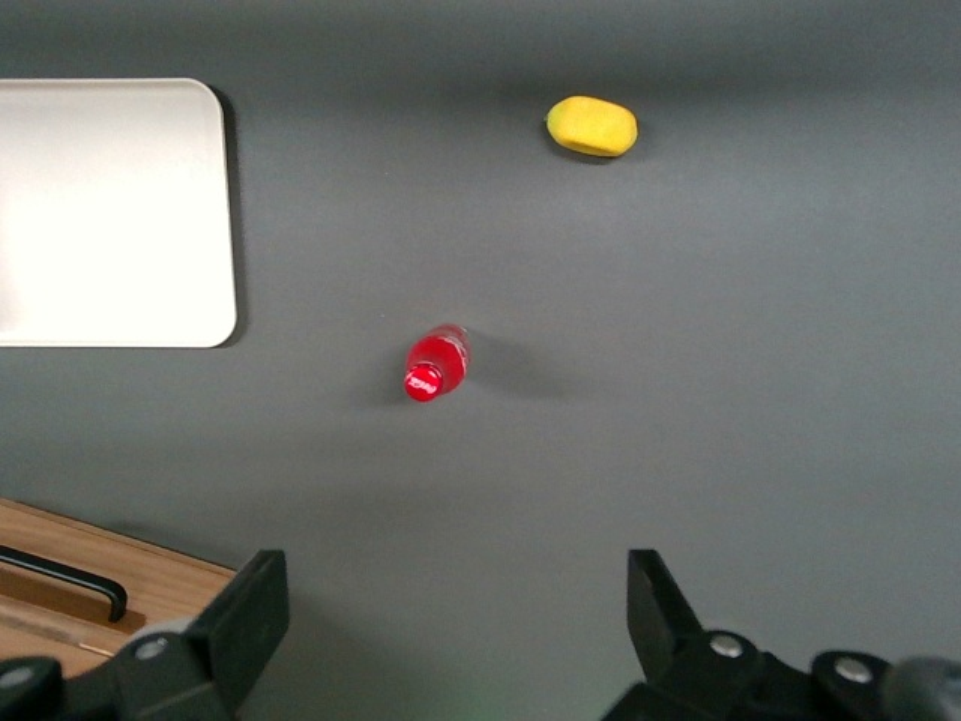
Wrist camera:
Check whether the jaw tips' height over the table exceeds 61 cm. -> Nope.
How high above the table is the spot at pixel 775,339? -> Approx. 0.0 cm.
